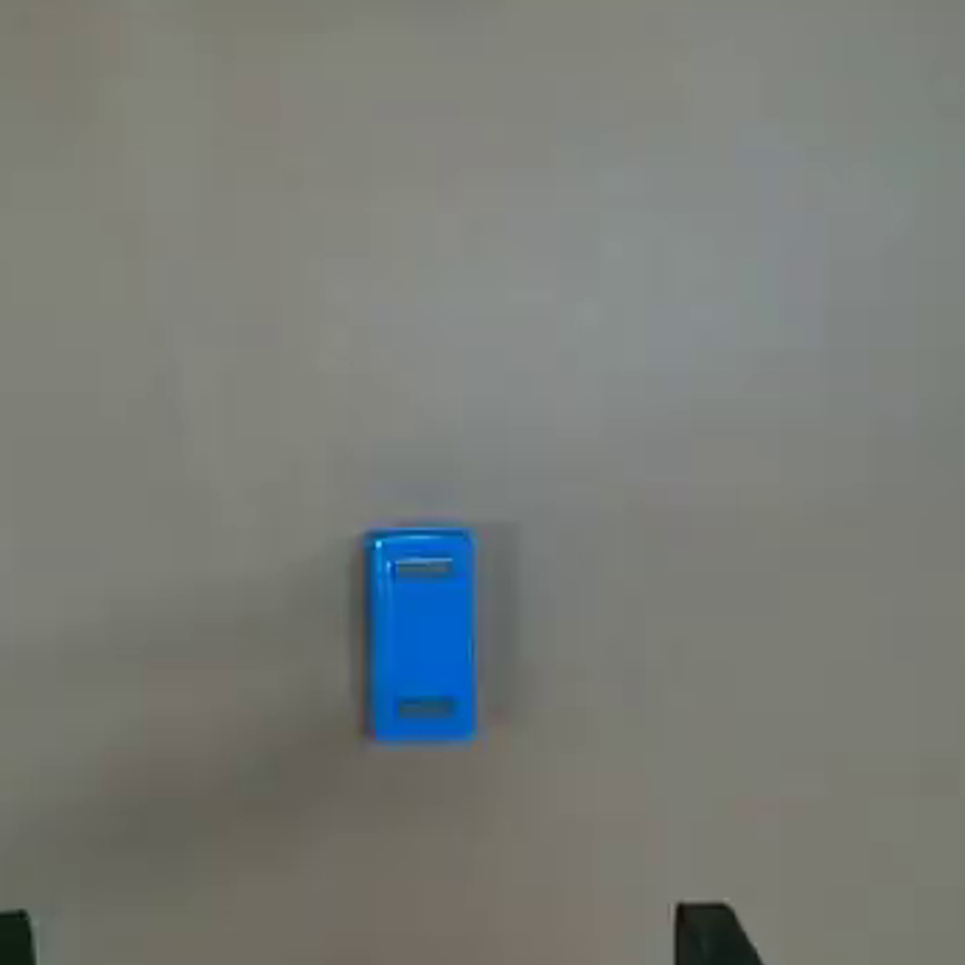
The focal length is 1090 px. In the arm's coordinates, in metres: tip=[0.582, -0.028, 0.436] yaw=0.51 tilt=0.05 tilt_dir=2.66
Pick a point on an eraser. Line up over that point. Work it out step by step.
Eraser: at (422, 635)
Going straight down, the gripper lands at: (433, 585)
Error right in the image ≈ -0.006 m
Error up in the image ≈ -0.025 m
Image right, in the arm's axes = (cos(yaw), sin(yaw)) = (cos(0.51), sin(0.51)) = (0.873, 0.488)
Image up, in the arm's axes = (-sin(yaw), cos(yaw)) = (-0.488, 0.873)
Move = error right * image right + error up * image up = -0.006 * (0.873, 0.488) + (-0.025) * (-0.488, 0.873) = (0.007, -0.025) m
New position = tip + move = (0.582, -0.028) + (0.007, -0.025) = (0.589, -0.053) m
Length of the move = sqrt(0.007^2 + (-0.025)^2) = 0.026 m
Lined up before moving (within 0.02 m)? 0.026 >= 0.02, so no
